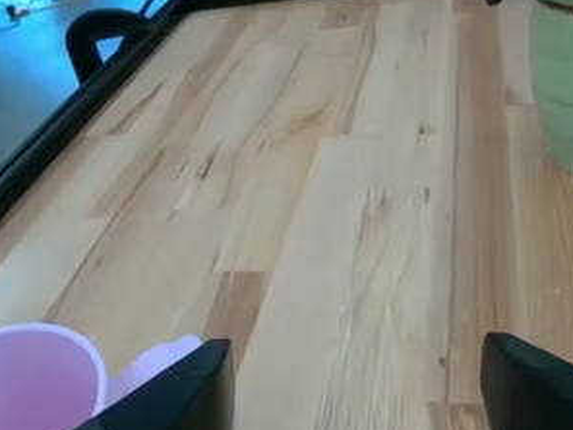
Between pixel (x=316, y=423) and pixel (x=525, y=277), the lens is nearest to pixel (x=316, y=423).
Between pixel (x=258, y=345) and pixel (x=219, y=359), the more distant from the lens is pixel (x=258, y=345).
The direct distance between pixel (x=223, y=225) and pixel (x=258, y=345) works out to 11cm.
